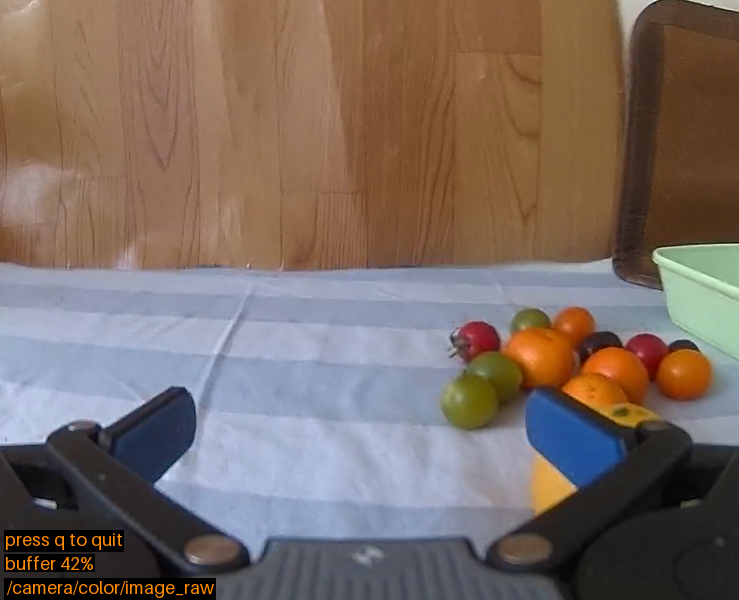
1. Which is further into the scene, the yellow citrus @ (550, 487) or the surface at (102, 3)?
The surface at (102, 3)
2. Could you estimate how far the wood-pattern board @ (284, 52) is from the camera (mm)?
485 millimetres
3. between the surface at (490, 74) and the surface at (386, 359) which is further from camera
The surface at (490, 74)
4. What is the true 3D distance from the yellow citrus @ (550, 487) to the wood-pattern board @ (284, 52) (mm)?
466 millimetres
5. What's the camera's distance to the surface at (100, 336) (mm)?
357 millimetres
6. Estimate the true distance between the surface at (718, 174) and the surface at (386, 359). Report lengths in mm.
452 millimetres
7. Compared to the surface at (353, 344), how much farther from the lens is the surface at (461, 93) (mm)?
139 millimetres
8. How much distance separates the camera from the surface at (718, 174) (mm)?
491 millimetres
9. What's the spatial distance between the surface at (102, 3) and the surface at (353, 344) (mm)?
464 millimetres
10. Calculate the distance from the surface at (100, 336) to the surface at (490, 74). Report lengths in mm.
431 millimetres
